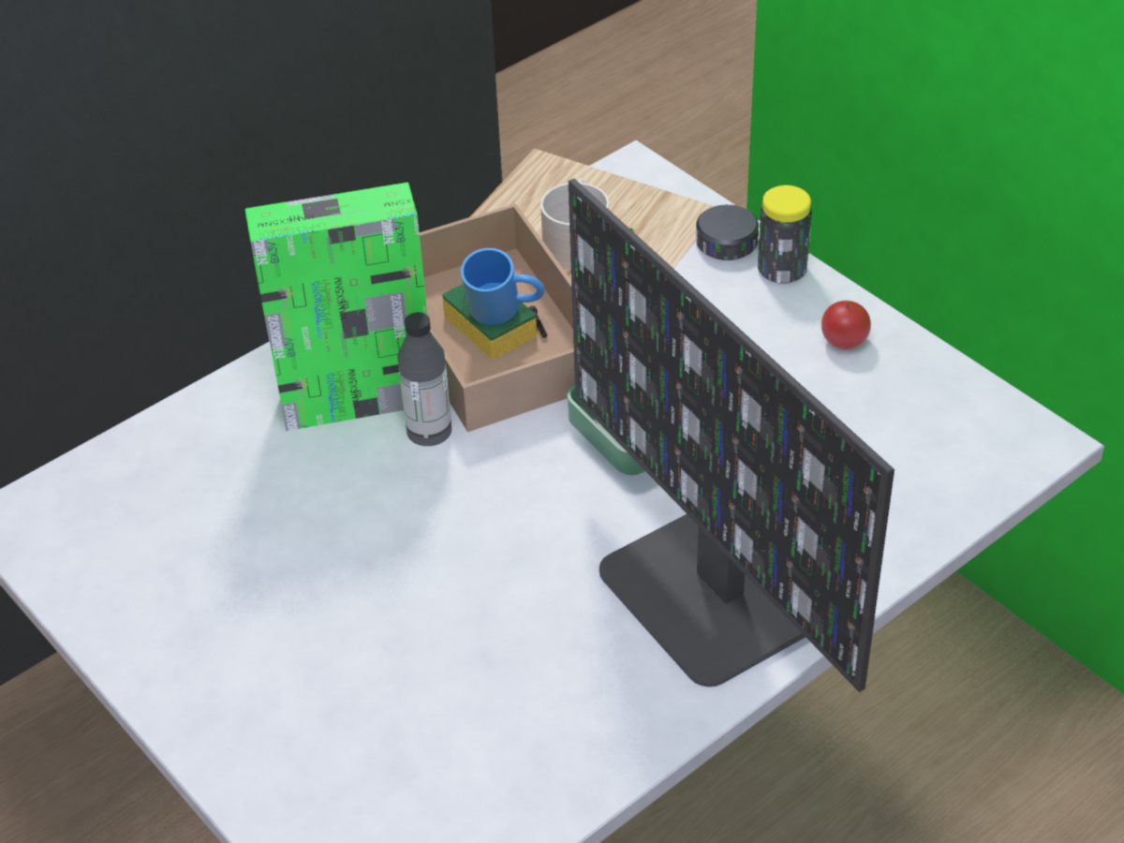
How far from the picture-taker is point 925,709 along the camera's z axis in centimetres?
290.8

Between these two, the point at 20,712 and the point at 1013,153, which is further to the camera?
the point at 20,712

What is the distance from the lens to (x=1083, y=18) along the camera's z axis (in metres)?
2.329

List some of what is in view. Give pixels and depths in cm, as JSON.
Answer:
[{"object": "can", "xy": [727, 232], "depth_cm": 254.8}, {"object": "monitor", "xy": [723, 469], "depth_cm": 196.7}]

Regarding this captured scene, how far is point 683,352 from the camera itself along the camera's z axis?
76.19 inches

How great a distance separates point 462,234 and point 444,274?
6.2 centimetres

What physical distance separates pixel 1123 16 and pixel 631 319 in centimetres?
75.9

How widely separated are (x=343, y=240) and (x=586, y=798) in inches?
27.10

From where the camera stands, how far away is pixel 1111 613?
2845 millimetres

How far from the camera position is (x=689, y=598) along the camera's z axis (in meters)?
2.133

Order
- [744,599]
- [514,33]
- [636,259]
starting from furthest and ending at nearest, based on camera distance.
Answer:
[514,33]
[744,599]
[636,259]

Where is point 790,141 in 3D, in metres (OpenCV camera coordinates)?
(0.347, -0.426, 2.895)

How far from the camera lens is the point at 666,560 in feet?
7.130

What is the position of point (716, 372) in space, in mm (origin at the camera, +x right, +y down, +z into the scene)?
(153, -49, 1891)

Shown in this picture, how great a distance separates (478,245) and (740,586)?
68.0 cm

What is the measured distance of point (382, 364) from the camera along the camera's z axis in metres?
2.314

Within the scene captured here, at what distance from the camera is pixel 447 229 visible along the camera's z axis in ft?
8.246

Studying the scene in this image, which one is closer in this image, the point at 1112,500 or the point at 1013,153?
the point at 1013,153
